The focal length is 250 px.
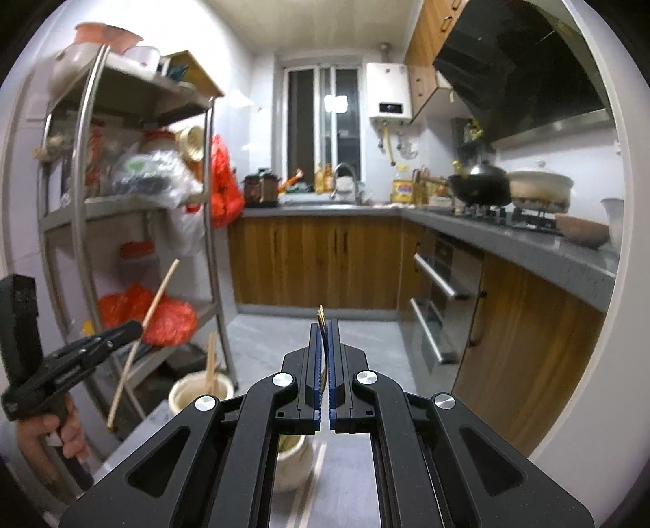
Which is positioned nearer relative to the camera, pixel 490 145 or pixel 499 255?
pixel 499 255

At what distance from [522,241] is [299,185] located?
203.2 cm

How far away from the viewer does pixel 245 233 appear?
166.5 centimetres

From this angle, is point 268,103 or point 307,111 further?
point 307,111

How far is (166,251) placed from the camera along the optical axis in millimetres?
1036

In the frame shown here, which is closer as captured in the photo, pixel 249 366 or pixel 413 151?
pixel 249 366

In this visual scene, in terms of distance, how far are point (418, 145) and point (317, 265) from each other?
1325mm

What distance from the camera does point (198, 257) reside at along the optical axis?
1.33 metres

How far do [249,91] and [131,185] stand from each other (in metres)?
1.87

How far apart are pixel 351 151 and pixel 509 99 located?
1534 mm

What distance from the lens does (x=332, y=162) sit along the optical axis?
2.12 metres

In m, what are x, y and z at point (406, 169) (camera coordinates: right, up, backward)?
(0.629, 0.771, -1.763)

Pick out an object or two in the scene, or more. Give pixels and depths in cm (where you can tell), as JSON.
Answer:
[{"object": "taller white jar", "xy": [202, 392]}, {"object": "shorter jar", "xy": [293, 463], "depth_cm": 20.9}, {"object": "gold fork", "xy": [322, 321]}]

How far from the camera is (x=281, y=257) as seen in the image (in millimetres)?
1676

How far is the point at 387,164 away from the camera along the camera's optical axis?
1925mm

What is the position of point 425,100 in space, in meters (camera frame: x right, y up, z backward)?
(0.659, 1.114, -1.288)

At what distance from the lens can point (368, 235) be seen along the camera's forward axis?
5.161 ft

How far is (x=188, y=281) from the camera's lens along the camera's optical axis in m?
1.24
